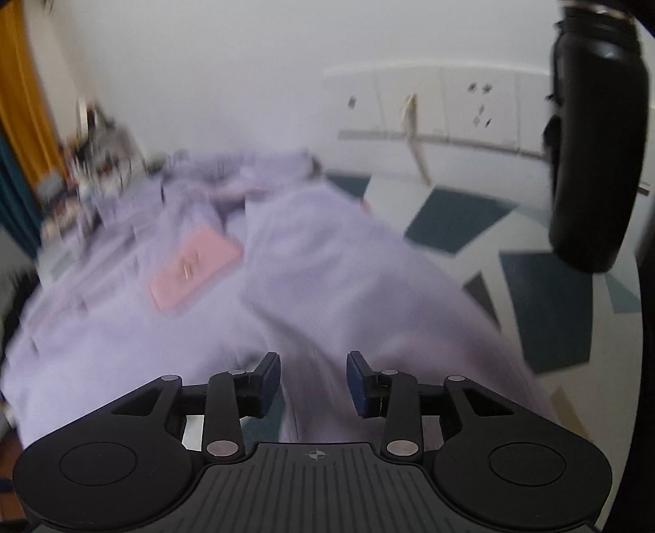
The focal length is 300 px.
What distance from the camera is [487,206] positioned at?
312 mm

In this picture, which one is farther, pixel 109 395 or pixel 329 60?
pixel 329 60

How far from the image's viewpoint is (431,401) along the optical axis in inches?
3.47

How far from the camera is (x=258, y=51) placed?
37.9cm

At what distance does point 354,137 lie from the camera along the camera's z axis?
39.9 centimetres

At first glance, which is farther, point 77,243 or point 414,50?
point 77,243

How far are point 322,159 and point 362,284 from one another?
0.963ft

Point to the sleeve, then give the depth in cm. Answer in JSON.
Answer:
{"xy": [348, 287], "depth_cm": 25.8}

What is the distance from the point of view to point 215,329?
0.277 meters

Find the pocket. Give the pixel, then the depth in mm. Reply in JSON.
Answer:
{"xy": [192, 267], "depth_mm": 355}

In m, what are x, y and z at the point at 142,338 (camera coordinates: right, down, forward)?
(-0.190, 0.054, 0.302)

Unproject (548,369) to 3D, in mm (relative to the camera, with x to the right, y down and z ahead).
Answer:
(171, 59, 171)

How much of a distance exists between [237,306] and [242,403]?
0.199 m

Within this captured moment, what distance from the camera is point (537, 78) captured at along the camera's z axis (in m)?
0.191

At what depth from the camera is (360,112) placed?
0.363 meters

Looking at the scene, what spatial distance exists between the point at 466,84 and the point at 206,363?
15.25 inches

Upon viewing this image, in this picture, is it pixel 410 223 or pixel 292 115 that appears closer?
pixel 410 223

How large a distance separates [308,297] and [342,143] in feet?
0.900

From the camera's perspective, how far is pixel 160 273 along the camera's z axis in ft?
1.222
